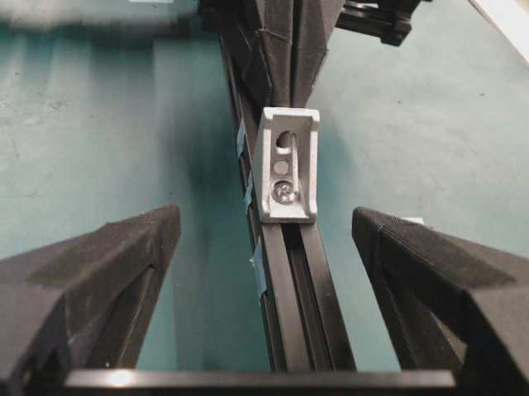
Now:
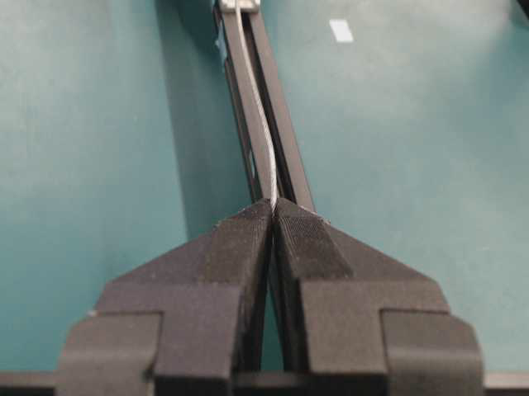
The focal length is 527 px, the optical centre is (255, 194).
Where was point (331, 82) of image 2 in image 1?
hidden
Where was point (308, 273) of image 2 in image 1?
on the gripper
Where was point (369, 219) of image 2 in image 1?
out of view
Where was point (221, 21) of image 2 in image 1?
[259, 236]
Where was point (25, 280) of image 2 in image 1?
out of view
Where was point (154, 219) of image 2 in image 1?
out of view
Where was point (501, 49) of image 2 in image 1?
out of view
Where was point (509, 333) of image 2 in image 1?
out of view
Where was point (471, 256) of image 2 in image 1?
out of view
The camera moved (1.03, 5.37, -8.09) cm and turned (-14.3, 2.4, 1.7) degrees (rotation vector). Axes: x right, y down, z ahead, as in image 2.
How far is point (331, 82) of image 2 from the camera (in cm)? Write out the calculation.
Match in image 1: hidden, so can't triangulate
Depth by eye ≈ 28.6 cm
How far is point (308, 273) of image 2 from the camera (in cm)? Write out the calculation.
Match in image 1: it moves with the camera, so can't triangulate
Depth by eye ≈ 9.8 cm
